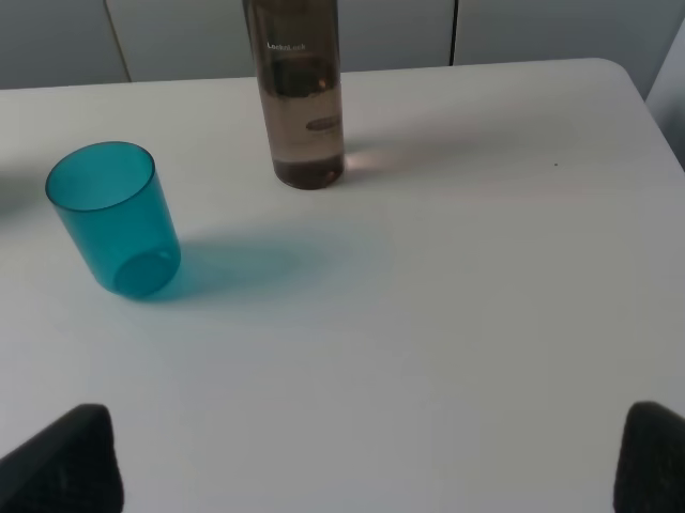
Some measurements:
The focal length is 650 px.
breadth of the blue cup at (103, 189) - 0.062m
the blue cup at (103, 189) distance to camera - 0.449m
depth reading for the bottle at (293, 32) - 0.429m
